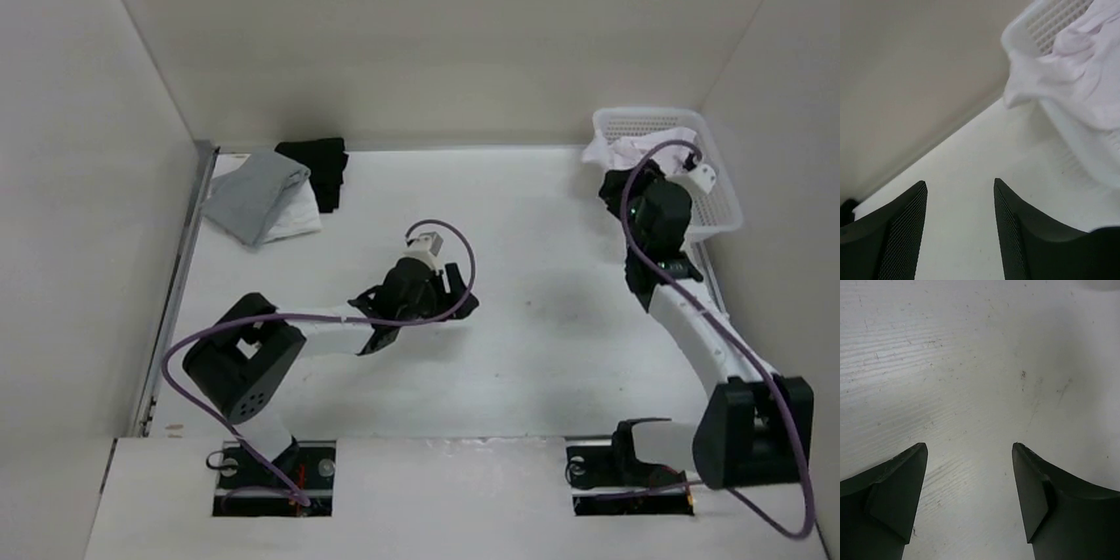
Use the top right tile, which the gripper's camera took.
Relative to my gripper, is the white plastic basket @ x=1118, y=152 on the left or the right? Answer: Right.
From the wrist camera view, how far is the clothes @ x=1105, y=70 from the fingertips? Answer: Something like 37.1 centimeters.
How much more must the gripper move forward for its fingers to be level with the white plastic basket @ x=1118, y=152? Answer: Roughly 13.1 centimeters ahead of the tips.
